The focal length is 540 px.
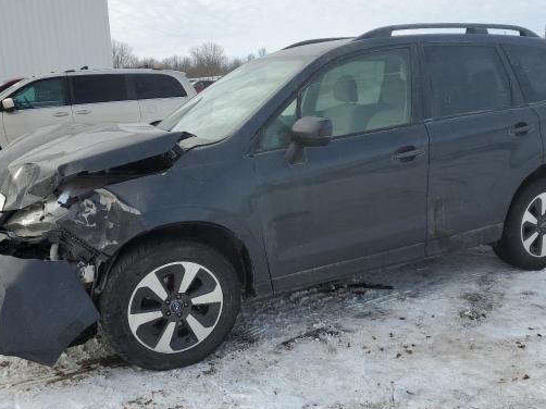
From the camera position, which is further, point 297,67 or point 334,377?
point 297,67

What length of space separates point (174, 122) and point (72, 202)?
4.77 feet

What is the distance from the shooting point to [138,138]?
2.97 metres

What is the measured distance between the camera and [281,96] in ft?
10.8

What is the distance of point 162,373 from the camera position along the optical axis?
3.02m

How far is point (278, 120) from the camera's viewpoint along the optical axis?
3236 millimetres

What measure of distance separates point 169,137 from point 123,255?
68 cm

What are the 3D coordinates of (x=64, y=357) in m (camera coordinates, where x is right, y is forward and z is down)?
(-1.22, 3.22, 0.90)

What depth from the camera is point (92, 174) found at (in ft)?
9.31

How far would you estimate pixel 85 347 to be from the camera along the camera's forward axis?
3.33m

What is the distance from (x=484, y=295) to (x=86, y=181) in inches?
112

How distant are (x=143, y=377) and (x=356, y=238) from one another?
4.98 feet

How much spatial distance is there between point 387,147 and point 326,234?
71 centimetres

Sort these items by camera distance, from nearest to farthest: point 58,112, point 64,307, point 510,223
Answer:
point 64,307, point 510,223, point 58,112

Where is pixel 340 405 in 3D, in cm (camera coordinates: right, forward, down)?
(34, 267, 101)

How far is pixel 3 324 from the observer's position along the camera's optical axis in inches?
103

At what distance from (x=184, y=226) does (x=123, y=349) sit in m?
0.73

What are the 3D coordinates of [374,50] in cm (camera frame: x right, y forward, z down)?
(69, 365, -104)

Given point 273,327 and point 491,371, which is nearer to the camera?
point 491,371

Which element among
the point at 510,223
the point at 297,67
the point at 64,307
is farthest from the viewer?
the point at 510,223

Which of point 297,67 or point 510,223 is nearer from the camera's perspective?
point 297,67

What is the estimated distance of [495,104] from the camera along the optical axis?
396 cm

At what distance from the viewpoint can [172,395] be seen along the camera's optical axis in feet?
9.25
